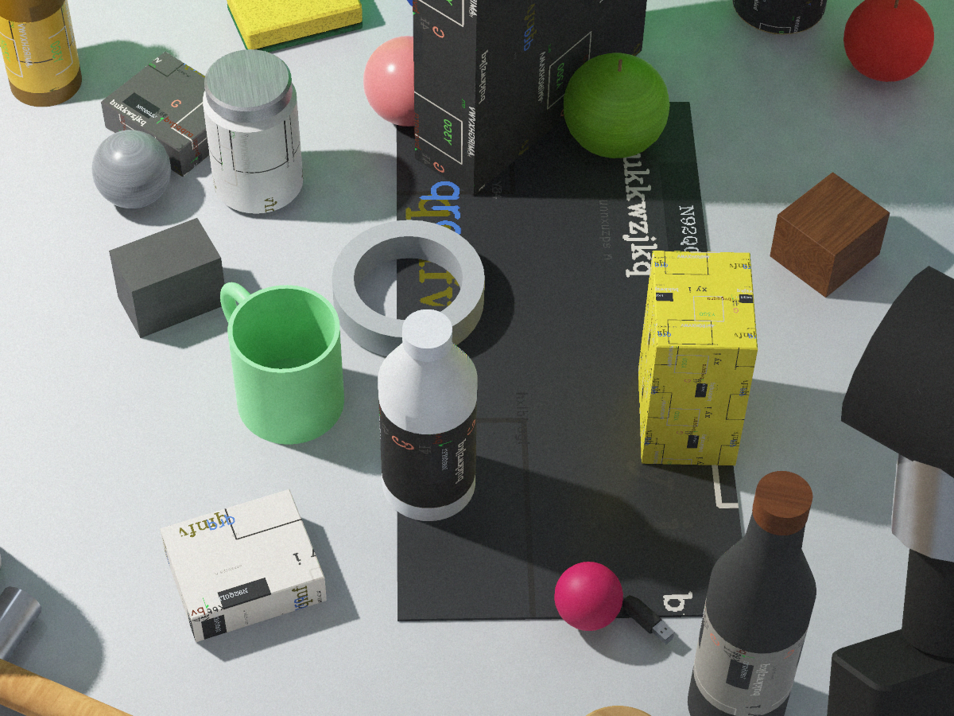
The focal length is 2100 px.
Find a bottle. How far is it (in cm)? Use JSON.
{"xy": [757, 608], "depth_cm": 115.6}
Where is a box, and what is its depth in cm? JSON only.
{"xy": [243, 565], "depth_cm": 131.4}
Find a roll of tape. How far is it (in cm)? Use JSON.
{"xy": [405, 246], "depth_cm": 149.3}
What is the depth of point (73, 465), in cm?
139.4
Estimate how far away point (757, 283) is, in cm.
149.7
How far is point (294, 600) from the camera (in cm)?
131.8
